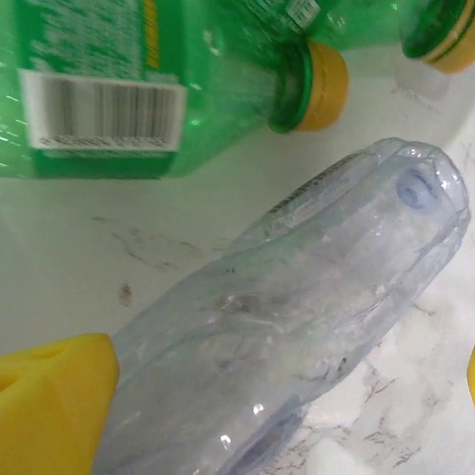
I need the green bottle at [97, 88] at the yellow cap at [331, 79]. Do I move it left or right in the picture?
right
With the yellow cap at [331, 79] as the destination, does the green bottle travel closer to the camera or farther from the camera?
farther
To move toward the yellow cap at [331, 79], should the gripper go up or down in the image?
up
